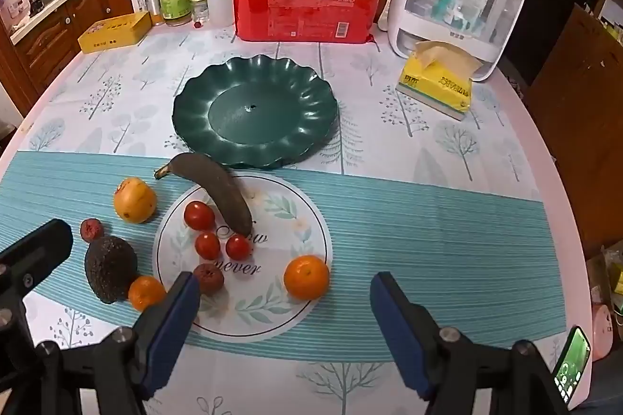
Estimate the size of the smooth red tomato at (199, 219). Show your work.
Real size ~ 3.2 cm
Endpoints: (199, 201), (199, 230)
Apparent size = 230 - 201 = 29 px
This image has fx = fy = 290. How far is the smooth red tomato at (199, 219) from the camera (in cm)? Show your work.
Depth = focal length * real size / apparent size = 290 * 3.2 / 29 = 32.0 cm
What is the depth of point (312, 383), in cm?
24.5
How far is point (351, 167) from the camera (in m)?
0.380
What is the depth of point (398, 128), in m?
0.423
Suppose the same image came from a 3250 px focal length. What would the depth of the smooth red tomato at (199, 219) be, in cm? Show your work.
Depth = focal length * real size / apparent size = 3250 * 3.2 / 29 = 358.6 cm
